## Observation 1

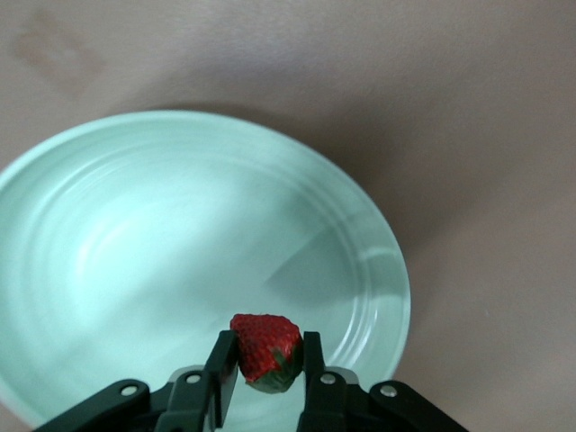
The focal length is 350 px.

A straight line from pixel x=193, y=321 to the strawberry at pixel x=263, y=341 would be 55 millimetres long.
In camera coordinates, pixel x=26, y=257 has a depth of 156 millimetres.
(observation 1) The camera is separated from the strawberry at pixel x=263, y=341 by 141 millimetres.
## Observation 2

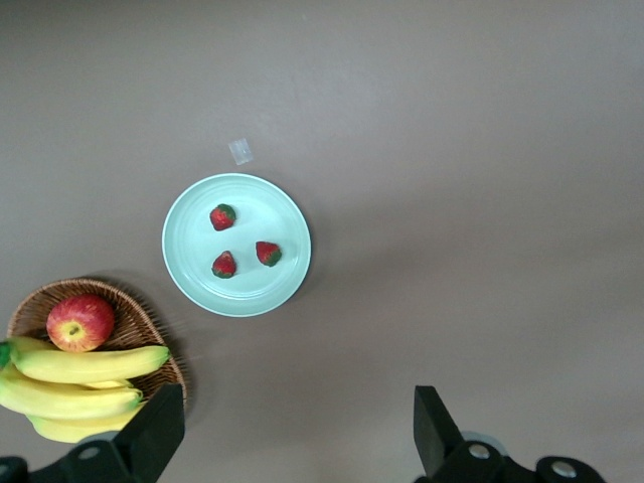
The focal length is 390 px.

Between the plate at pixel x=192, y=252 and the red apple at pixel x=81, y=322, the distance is 161 millimetres.
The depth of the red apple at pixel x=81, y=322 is 489 millimetres.
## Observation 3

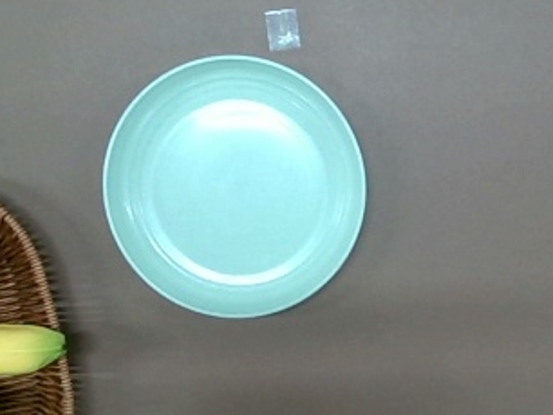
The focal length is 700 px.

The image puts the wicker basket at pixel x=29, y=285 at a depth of 552 millimetres.
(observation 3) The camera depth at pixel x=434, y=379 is 553 millimetres.
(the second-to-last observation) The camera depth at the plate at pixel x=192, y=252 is 538 millimetres.
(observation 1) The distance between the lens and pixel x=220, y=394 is 126 millimetres.
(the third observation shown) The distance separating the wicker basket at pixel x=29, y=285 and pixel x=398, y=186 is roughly 295 millimetres.
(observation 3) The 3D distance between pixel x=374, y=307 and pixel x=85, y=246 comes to 235 millimetres.
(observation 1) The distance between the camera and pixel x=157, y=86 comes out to 143 millimetres.
